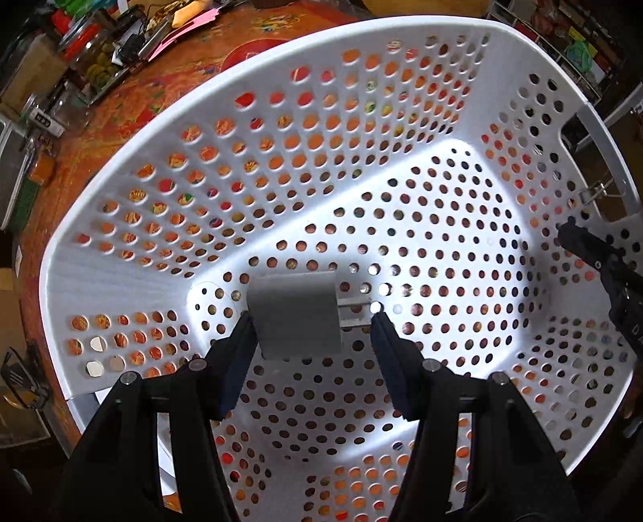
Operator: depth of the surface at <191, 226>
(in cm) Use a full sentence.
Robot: The camera sees the surface at <191, 226> at a depth of 13.3 cm.
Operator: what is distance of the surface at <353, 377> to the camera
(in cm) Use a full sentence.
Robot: The picture puts the surface at <353, 377> at a depth of 15.2 cm.
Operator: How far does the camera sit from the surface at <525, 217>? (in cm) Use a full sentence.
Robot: The depth of the surface at <525, 217> is 15.2 cm.
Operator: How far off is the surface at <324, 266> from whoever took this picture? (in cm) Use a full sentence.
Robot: The surface at <324, 266> is at a depth of 16.6 cm.
